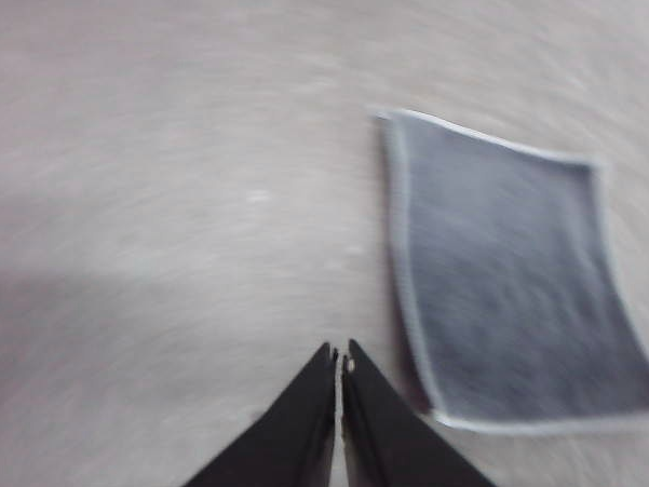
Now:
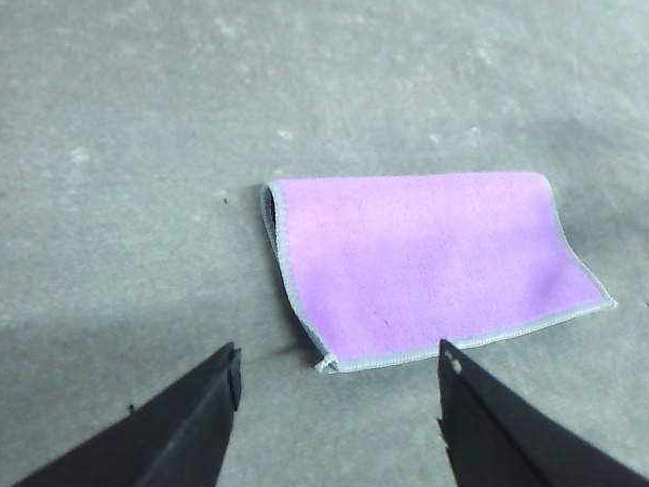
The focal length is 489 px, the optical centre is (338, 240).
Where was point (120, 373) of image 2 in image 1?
[258, 382]
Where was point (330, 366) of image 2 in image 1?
hidden
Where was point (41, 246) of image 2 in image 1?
[220, 263]
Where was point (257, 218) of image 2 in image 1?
[382, 277]
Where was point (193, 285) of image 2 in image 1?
[324, 323]
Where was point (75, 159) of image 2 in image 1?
[255, 198]
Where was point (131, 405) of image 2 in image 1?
[261, 411]
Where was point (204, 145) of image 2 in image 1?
[352, 206]
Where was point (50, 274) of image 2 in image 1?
[222, 287]
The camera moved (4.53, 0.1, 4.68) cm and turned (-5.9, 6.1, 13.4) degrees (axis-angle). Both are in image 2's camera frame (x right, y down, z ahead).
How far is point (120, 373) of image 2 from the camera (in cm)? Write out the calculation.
Same point in image 1: (258, 382)
Lens distortion: small
Without the rotation = (258, 382) rotated by (5.9, -6.1, -13.4) degrees = (236, 352)
Disparity in x = 236 - 120 = 116 px
Pixels from centre = 236 - 338 = -102 px
Depth = (focal length · move right - pixels from centre · move ahead) / disparity = (489 · 4.53 - (-102) · 4.68) / 116 = (2215.17 - (-477.36)) / 116 = 2692.53 / 116 = 23.2 cm
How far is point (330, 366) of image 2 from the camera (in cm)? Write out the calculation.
Same point in image 1: hidden, so can't triangulate
Depth ≈ 27.4 cm
